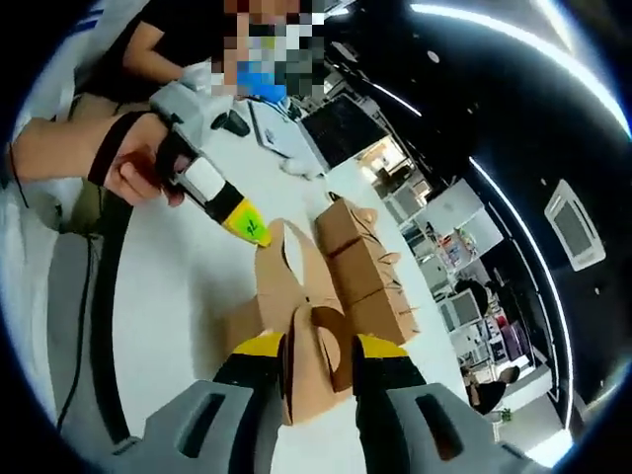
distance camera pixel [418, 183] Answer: 481.6 centimeters from the camera.
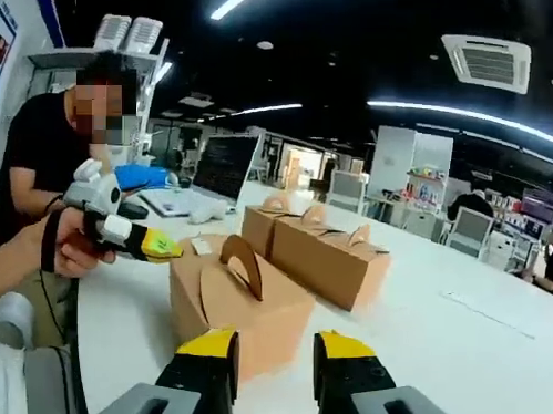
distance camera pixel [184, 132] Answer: 550.4 centimeters from the camera.
